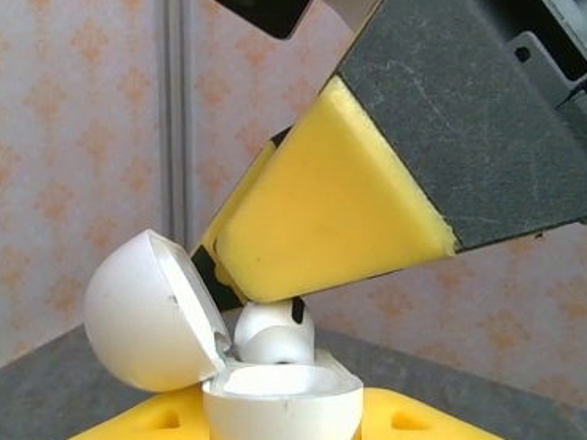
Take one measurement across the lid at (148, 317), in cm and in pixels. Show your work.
Physical size: about 1.9 cm
Opposite edges: (114, 252), (186, 387)
Size in pixels = sqrt((186 - 114)^2 + (387 - 252)^2) = 153 px
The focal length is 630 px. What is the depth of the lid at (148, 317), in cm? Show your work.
Depth = focal length * physical size / size in pixels = 630 * 1.9 / 153 = 7.8 cm
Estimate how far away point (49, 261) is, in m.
0.768
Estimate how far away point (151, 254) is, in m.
0.077
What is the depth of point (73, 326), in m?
0.819
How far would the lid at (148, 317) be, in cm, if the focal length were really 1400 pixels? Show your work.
Depth = focal length * physical size / size in pixels = 1400 * 1.9 / 153 = 17.4 cm
